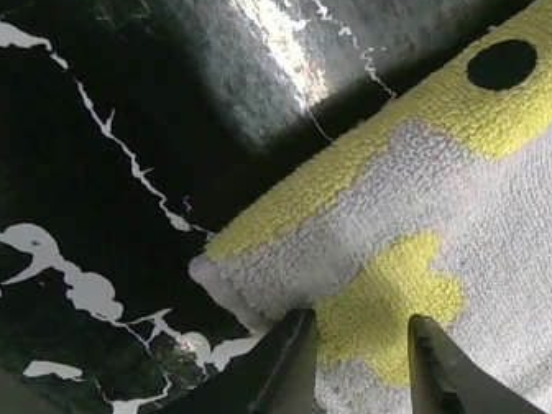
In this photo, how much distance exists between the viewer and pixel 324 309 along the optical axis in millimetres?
143

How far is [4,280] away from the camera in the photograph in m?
0.131

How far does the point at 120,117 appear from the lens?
0.125 meters

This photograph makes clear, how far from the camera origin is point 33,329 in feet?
0.447

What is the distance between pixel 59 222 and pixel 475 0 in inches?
3.76

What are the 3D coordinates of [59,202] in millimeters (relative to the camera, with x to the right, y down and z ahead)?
(-40, -1, 128)

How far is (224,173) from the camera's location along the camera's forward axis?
0.134 meters

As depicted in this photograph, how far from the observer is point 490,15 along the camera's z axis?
136 mm

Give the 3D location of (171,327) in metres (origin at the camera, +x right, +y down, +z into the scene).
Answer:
(-0.023, 0.027, 0.145)

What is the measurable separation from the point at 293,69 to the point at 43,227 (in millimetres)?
57

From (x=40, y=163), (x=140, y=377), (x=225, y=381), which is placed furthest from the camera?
(x=140, y=377)

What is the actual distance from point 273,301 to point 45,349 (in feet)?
0.157

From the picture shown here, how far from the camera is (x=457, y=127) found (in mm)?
125

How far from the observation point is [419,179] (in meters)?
0.129

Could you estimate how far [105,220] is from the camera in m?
0.132

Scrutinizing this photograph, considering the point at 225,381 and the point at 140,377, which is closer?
the point at 225,381

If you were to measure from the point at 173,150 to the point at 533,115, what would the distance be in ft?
0.235

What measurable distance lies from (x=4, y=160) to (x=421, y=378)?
83 millimetres

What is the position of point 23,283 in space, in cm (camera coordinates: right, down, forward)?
(-4.9, 1.5, 13.2)

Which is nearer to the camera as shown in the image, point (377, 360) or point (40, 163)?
point (40, 163)

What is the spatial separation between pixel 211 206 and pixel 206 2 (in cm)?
4.0

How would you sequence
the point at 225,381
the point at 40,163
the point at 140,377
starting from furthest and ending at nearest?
the point at 140,377 → the point at 40,163 → the point at 225,381

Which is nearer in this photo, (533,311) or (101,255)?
(101,255)
